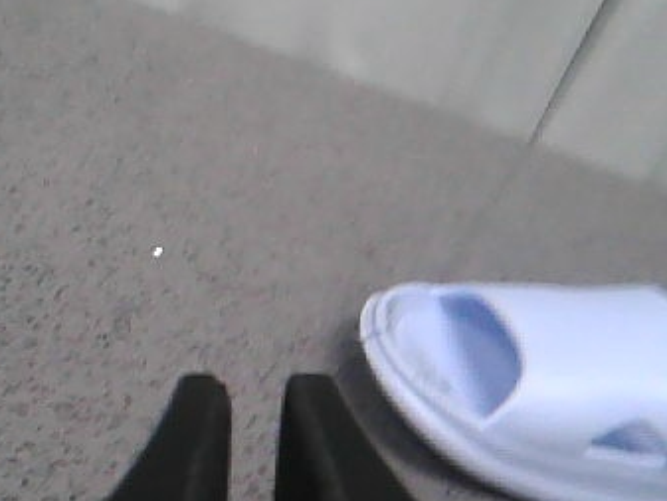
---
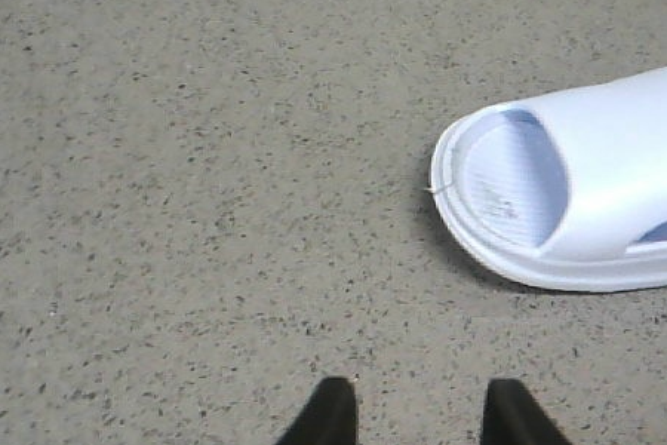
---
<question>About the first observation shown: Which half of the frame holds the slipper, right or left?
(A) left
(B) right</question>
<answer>B</answer>
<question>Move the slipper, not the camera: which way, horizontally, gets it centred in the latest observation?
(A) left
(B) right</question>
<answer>A</answer>
